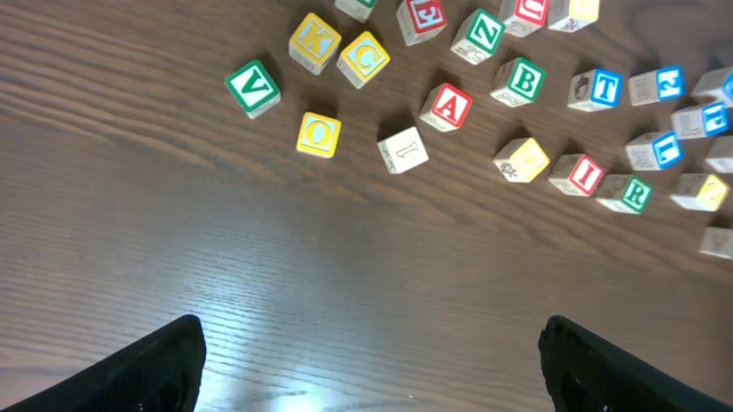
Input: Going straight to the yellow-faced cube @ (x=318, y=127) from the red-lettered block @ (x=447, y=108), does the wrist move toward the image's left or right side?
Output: Left
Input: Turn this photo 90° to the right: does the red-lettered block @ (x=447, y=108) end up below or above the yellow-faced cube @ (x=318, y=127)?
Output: Below
